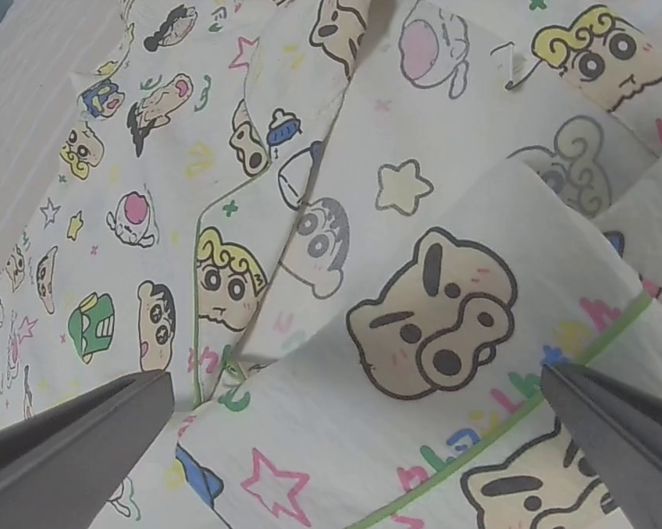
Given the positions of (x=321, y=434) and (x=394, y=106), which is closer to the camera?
(x=321, y=434)

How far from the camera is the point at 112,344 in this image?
232 mm

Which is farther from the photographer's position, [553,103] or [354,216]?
[354,216]

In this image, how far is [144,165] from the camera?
0.767 ft

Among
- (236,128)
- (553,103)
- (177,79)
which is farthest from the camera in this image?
(177,79)

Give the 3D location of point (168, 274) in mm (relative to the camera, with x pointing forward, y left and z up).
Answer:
(215, 88, -7)

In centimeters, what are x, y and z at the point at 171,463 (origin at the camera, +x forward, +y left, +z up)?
(17.6, 7.2, -9.3)

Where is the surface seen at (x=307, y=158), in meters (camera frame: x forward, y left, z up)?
(0.174, 0.010, 0.046)

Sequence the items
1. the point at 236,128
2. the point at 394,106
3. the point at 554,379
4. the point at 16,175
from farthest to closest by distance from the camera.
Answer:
1. the point at 16,175
2. the point at 236,128
3. the point at 394,106
4. the point at 554,379

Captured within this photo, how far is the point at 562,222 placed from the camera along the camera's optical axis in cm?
10.2

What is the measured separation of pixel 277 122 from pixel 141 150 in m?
0.109

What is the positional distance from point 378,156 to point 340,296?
0.059 m

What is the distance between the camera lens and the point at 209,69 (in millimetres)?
218

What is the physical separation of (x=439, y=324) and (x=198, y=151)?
16.4 cm

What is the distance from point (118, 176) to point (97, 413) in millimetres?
229

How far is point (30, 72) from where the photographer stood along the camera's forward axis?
0.458 m

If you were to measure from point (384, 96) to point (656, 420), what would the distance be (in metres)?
0.150

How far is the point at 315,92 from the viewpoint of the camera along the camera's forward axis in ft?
0.566

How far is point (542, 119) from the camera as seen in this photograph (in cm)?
12.7

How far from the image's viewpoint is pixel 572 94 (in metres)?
0.120

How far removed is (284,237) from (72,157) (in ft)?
0.712

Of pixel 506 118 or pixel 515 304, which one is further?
pixel 506 118

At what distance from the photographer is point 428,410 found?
0.120 metres
